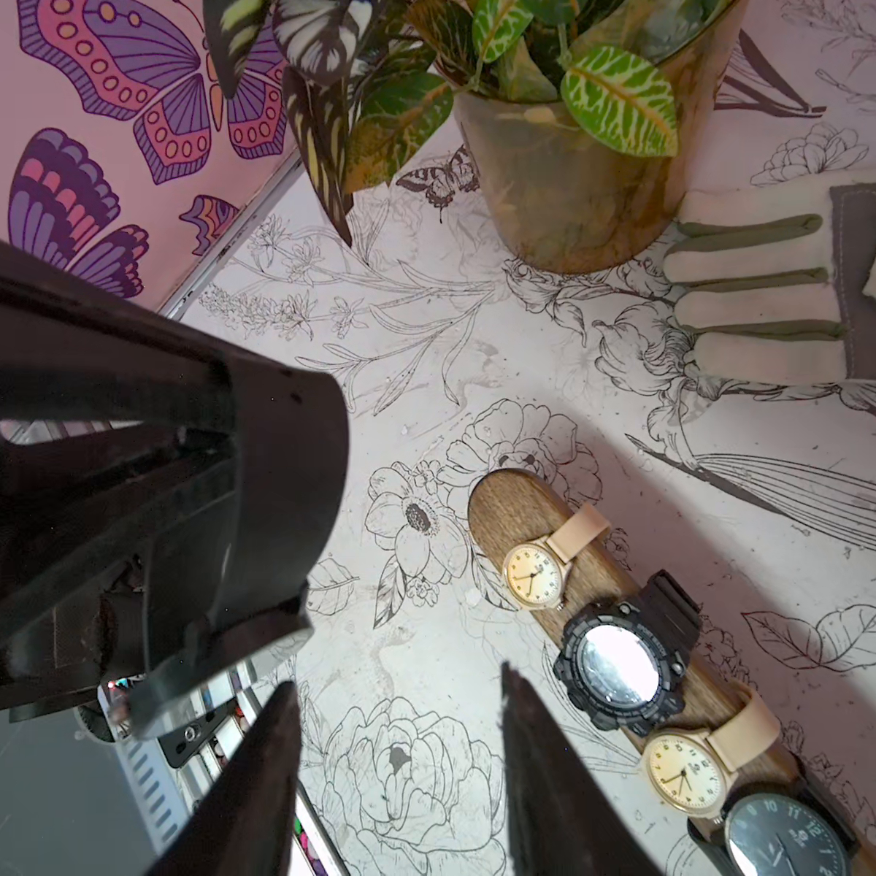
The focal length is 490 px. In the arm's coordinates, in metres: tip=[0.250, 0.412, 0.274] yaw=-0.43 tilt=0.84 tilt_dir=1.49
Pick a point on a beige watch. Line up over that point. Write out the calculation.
Beige watch: pixel (691, 761)
Where the gripper would land: (542, 633)
Error right in the picture ≈ 0.068 m
Error up in the picture ≈ -0.041 m
Picture right, in the arm's axes = (cos(yaw), sin(yaw)) = (cos(-0.43), sin(-0.43)) = (0.909, -0.417)
Picture up, in the arm's axes = (-sin(yaw), cos(yaw)) = (0.417, 0.909)
Move = error right · picture right + error up · picture up = 0.068 · (0.909, -0.417) + (-0.041) · (0.417, 0.909) = (0.045, -0.066) m
Target = tip + move = (0.250, 0.412) + (0.045, -0.066) = (0.295, 0.346) m
Length of the move = √(0.045² + (-0.066)²) = 0.080 m
Lined up before moving (within 0.02 m)? 0.080 ≥ 0.02, so no
